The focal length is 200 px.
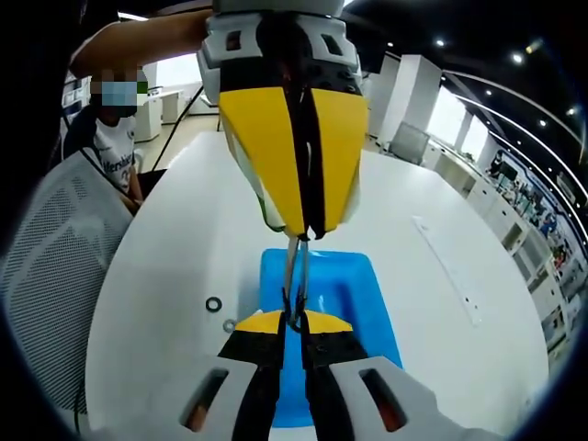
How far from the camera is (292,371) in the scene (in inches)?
5.80

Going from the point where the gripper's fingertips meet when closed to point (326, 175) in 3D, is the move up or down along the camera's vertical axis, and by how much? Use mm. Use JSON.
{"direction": "up", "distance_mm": 76}

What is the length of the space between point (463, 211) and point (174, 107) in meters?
4.291

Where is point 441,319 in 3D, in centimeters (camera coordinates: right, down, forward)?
(22.5, 14.7, 21.1)

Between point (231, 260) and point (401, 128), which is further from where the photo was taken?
point (401, 128)

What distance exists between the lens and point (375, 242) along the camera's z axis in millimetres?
319

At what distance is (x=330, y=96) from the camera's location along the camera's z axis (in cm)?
5.4

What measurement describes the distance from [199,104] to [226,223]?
440.9 cm

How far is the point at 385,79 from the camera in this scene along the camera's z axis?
10.120ft

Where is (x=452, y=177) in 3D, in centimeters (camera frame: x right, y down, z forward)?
(242.8, -72.7, 223.4)

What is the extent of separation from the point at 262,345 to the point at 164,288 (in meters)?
0.183

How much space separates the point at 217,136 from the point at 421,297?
0.704 m

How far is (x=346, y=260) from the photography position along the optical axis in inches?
8.49

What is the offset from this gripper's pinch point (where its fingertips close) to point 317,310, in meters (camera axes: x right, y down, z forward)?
(0.020, 0.037, 0.080)

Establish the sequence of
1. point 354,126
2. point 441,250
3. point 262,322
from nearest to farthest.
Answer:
point 354,126
point 262,322
point 441,250

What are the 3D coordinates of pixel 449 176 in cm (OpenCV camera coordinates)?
(236.7, -73.5, 224.2)

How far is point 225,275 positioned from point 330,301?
5.11 inches

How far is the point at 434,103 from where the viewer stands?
286.8 centimetres

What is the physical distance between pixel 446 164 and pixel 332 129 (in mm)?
3204

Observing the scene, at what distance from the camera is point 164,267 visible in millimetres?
203

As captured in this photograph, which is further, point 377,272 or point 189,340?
point 377,272

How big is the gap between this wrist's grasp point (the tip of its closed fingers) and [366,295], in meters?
0.100

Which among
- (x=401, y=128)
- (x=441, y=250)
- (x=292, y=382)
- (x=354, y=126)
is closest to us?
(x=354, y=126)

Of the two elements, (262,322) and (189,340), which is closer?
(262,322)

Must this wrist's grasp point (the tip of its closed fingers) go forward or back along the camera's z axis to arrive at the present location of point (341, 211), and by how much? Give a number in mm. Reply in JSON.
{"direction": "back", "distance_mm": 66}

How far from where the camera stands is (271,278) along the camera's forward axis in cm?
21.1

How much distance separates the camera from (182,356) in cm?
13.3
